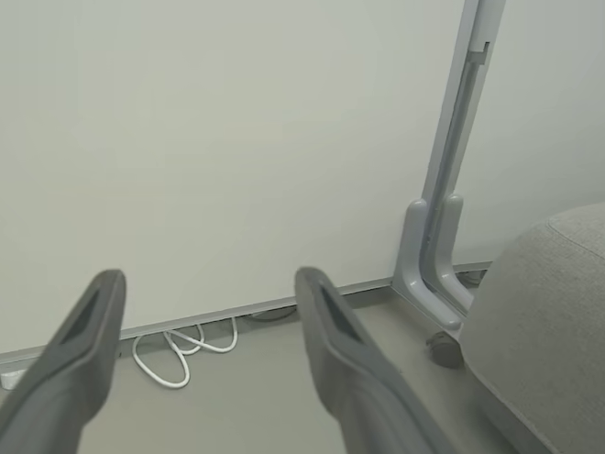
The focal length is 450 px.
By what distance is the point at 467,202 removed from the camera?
93.6cm

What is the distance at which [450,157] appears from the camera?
2.840ft

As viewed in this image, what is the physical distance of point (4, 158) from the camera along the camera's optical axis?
0.529 m

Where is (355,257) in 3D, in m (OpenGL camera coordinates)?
(0.097, -0.058, -0.871)

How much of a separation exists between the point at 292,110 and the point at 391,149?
201 millimetres

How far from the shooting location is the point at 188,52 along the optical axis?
22.90 inches

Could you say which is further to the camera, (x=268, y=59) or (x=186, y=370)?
(x=186, y=370)

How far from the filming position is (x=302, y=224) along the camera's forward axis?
0.784 metres

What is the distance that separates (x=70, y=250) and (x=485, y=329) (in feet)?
1.946

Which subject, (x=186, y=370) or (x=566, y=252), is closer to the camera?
(x=566, y=252)

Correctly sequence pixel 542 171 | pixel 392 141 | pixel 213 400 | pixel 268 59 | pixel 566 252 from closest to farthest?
pixel 566 252, pixel 268 59, pixel 213 400, pixel 392 141, pixel 542 171

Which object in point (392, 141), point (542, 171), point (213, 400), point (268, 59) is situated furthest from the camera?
point (542, 171)

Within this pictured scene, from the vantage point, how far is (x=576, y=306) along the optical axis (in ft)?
1.714

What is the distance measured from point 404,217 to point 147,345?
538 millimetres

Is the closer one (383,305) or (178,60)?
(178,60)

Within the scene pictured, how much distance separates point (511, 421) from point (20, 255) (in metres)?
0.707

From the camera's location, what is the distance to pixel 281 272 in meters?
0.811

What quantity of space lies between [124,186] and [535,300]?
543 mm

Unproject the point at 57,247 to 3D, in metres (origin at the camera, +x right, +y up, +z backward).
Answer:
(-0.356, -0.028, -0.608)

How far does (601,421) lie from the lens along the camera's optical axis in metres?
0.493

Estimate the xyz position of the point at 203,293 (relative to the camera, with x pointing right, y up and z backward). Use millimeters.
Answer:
(-170, -116, -758)

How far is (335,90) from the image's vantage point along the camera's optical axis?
2.300 feet

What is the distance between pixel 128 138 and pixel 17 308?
31.5cm
